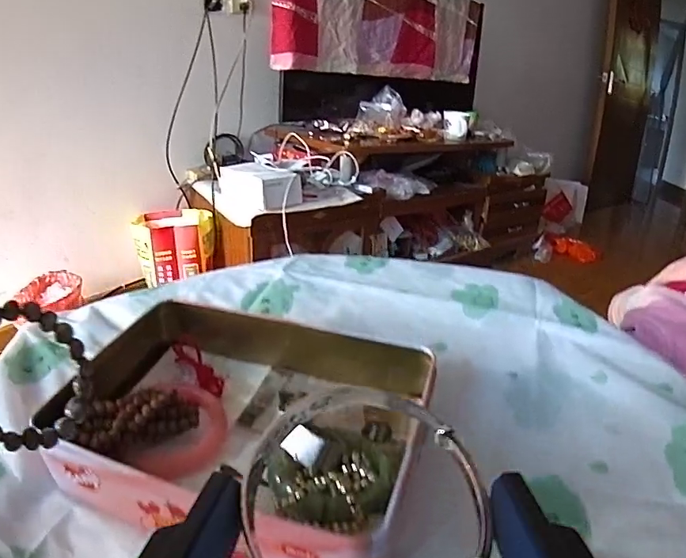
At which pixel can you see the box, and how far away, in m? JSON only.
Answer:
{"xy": [376, 545], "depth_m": 0.166}

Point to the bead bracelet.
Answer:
(5, 430)

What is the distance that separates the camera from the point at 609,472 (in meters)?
0.24

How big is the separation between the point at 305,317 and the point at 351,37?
138.6 cm

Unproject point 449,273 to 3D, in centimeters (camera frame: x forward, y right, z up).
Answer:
(47.0, 10.4, 0.7)

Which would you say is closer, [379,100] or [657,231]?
[379,100]

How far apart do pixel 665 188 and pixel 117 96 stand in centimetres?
473.3

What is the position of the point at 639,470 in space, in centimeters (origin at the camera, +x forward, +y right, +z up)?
(24.2, 18.5, -11.2)

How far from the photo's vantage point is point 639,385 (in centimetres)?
30.9

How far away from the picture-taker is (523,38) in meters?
2.12

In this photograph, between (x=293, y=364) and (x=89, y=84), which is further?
(x=89, y=84)

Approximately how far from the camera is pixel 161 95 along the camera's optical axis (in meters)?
1.39

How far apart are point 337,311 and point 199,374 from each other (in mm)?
135

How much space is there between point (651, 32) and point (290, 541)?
400.6 centimetres

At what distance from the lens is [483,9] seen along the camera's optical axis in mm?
1924

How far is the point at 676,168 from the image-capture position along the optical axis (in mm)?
3984

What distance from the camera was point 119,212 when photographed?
1461 mm

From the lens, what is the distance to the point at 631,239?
267.0cm

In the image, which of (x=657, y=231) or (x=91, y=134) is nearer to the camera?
(x=91, y=134)

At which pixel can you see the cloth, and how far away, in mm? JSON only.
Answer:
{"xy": [574, 386], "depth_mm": 318}
